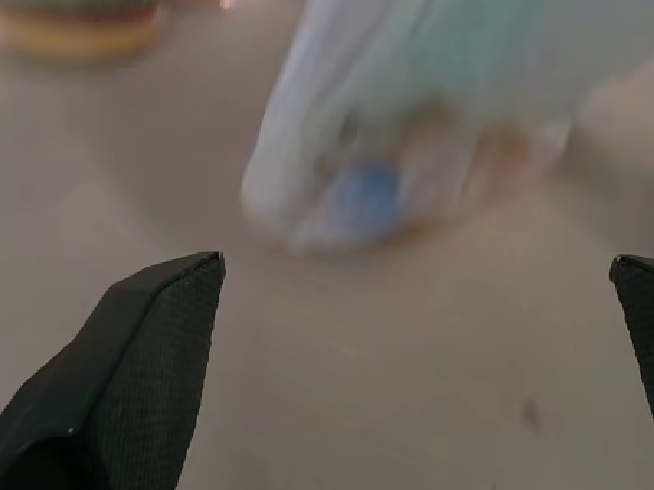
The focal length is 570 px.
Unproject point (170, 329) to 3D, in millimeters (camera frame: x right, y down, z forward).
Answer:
(-21, 11, 77)

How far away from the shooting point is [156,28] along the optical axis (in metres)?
0.32

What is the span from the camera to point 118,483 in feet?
0.21

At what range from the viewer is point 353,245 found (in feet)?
0.69

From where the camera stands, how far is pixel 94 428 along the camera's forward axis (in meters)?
0.06

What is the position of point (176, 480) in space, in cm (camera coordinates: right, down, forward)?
(-2.0, 3.2, 7.9)

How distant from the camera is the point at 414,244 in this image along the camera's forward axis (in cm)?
21.6

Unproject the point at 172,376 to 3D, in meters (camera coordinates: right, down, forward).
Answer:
(-0.021, 0.018, 0.078)

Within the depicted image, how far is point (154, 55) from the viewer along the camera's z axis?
305 mm

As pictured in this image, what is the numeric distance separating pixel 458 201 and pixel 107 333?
0.590 feet

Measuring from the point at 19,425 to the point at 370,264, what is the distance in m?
0.15

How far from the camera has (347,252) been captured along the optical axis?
0.21 meters

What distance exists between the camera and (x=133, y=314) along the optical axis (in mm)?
71

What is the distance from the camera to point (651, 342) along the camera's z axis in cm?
8.8
